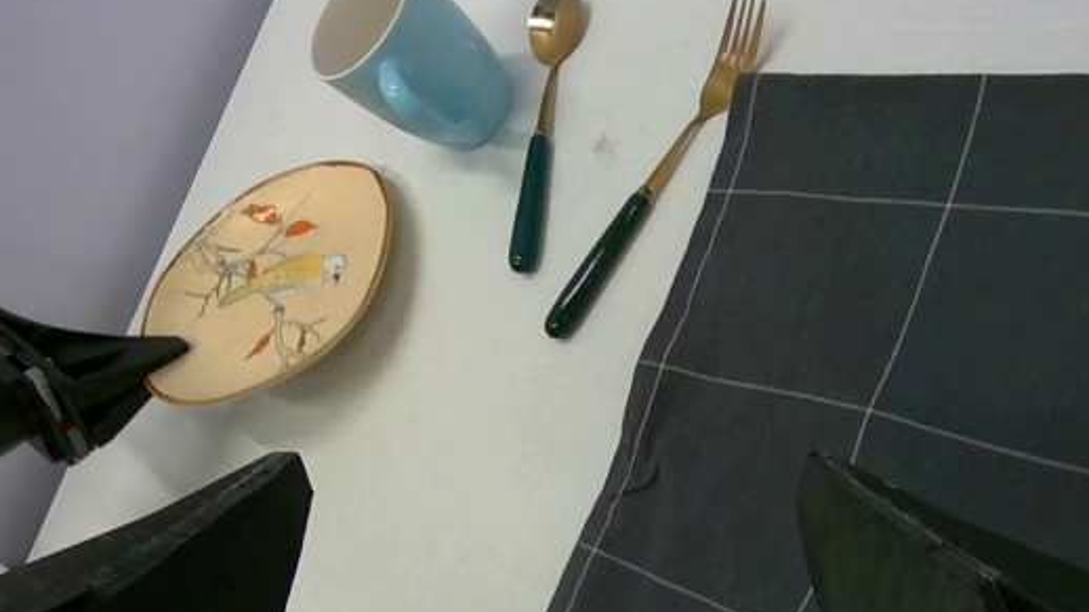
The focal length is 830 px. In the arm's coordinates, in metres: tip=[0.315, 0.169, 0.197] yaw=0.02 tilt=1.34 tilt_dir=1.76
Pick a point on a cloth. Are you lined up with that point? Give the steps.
Cloth: at (955, 280)
Going straight down, the gripper lands at: (877, 596)
Offset right in the image ≈ 0.047 m
Offset up in the image ≈ 0.109 m
Image right, in the arm's axes = (cos(yaw), sin(yaw)) = (cos(0.02), sin(0.02)) = (1.000, 0.020)
Image up, in the arm's axes = (-sin(yaw), cos(yaw)) = (-0.020, 1.000)
Move = offset right × image right + offset up × image up = 0.047 × (1.000, 0.020) + 0.109 × (-0.020, 1.000) = (0.045, 0.110) m
Goal = tip + move = (0.315, 0.169) + (0.045, 0.110) = (0.360, 0.279) m
Distance to move = √(0.045² + 0.110²) = 0.119 m
Lined up (within 0.02 m)? 0.119 ≥ 0.02, so no
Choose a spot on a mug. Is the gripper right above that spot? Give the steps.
Mug: at (398, 49)
Going straight down, the gripper lands at: (877, 596)
Offset right in the image ≈ -0.172 m
Offset up in the image ≈ 0.282 m
Image right, in the arm's axes = (cos(yaw), sin(yaw)) = (cos(0.02), sin(0.02)) = (1.000, 0.020)
Image up, in the arm's axes = (-sin(yaw), cos(yaw)) = (-0.020, 1.000)
Move = offset right × image right + offset up × image up = -0.172 × (1.000, 0.020) + 0.282 × (-0.020, 1.000) = (-0.178, 0.279) m
Goal = tip + move = (0.315, 0.169) + (-0.178, 0.279) = (0.137, 0.448) m
Distance to move = √((-0.178)² + 0.279²) = 0.331 m
Lined up (within 0.02 m)? 0.331 ≥ 0.02, so no
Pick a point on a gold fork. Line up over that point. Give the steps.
Gold fork: at (738, 45)
Going straight down, the gripper lands at: (877, 596)
Offset right in the image ≈ -0.023 m
Offset up in the image ≈ 0.266 m
Image right, in the arm's axes = (cos(yaw), sin(yaw)) = (cos(0.02), sin(0.02)) = (1.000, 0.020)
Image up, in the arm's axes = (-sin(yaw), cos(yaw)) = (-0.020, 1.000)
Move = offset right × image right + offset up × image up = -0.023 × (1.000, 0.020) + 0.266 × (-0.020, 1.000) = (-0.028, 0.266) m
Goal = tip + move = (0.315, 0.169) + (-0.028, 0.266) = (0.287, 0.435) m
Distance to move = √((-0.028)² + 0.266²) = 0.267 m
Already lined up (within 0.02 m)? 0.267 ≥ 0.02, so no
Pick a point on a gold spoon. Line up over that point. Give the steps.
Gold spoon: at (558, 24)
Going straight down, the gripper lands at: (877, 596)
Offset right in the image ≈ -0.124 m
Offset up in the image ≈ 0.332 m
Image right, in the arm's axes = (cos(yaw), sin(yaw)) = (cos(0.02), sin(0.02)) = (1.000, 0.020)
Image up, in the arm's axes = (-sin(yaw), cos(yaw)) = (-0.020, 1.000)
Move = offset right × image right + offset up × image up = -0.124 × (1.000, 0.020) + 0.332 × (-0.020, 1.000) = (-0.131, 0.330) m
Goal = tip + move = (0.315, 0.169) + (-0.131, 0.330) = (0.184, 0.499) m
Distance to move = √((-0.131)² + 0.330²) = 0.355 m
Already lined up (within 0.02 m)? 0.355 ≥ 0.02, so no
